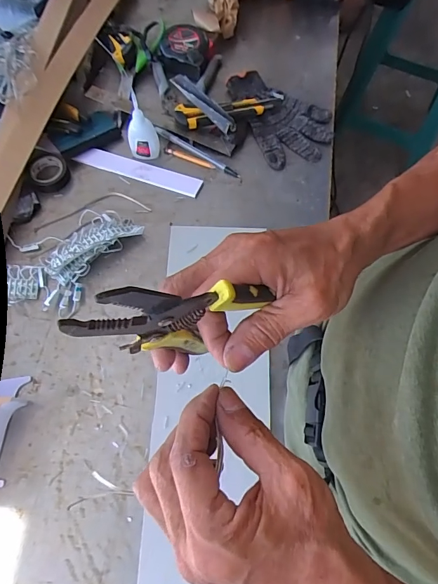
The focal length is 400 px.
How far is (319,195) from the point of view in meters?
0.59

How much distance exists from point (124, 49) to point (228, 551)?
0.73 metres

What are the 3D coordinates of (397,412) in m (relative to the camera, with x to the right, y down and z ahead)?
(0.108, 0.073, 0.240)

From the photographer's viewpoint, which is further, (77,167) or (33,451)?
(77,167)

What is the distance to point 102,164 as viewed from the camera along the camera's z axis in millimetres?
606

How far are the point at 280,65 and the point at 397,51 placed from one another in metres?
1.65

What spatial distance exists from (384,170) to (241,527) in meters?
1.69

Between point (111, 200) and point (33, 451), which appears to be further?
point (111, 200)

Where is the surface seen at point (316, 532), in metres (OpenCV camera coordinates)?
(0.048, 0.118, 0.194)

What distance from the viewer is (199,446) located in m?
0.21

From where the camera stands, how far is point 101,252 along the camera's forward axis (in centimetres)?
55.4

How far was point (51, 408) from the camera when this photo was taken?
1.566 ft

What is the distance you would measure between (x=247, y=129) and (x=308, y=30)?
0.28 meters

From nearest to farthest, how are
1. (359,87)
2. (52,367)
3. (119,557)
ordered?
(119,557) → (52,367) → (359,87)

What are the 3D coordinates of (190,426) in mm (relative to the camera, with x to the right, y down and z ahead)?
(-15, 73, 216)

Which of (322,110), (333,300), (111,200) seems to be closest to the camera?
(333,300)

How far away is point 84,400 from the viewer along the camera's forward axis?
18.95 inches

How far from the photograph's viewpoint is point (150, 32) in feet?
2.32

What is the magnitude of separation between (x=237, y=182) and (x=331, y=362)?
0.37 metres

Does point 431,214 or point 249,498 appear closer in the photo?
point 249,498

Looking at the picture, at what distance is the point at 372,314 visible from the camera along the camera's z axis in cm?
29.1

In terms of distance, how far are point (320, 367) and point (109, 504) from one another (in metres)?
0.29

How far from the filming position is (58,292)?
52.9cm
